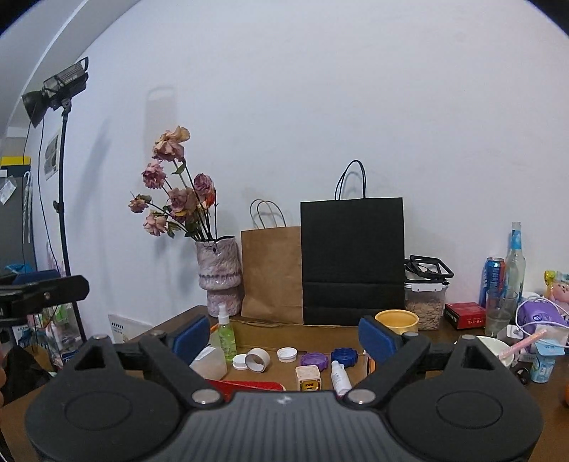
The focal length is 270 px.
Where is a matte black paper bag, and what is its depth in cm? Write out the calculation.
Pixel: (353, 261)
Edges: (301, 244), (404, 241)
Size in the image = √((404 − 301)² + (244 − 241)²) = 103 px
True size ≈ 25.1 cm
Distance = focal length × true size / size in the image = 270 × 25.1 / 103 = 65.8 cm
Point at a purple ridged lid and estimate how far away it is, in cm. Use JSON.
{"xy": [314, 359], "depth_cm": 48.6}
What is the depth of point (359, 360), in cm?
49.8
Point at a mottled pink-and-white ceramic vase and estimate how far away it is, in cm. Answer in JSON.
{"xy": [219, 275], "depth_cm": 76.2}
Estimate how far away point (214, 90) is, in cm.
79.1
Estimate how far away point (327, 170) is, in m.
0.71
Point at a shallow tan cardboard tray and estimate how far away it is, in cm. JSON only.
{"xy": [249, 332], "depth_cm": 58.5}
